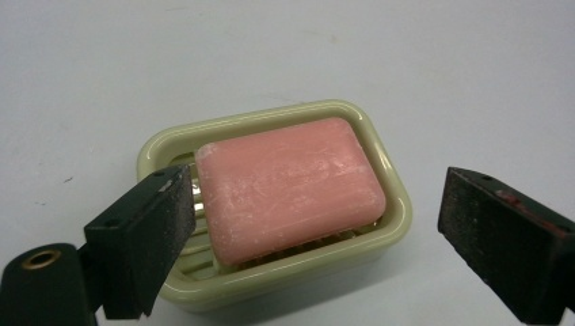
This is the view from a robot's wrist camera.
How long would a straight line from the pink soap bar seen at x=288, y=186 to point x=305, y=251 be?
Around 1.2 inches.
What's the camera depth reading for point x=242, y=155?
5.0 inches or so.
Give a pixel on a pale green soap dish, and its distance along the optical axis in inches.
x=389, y=166, 5.8 inches
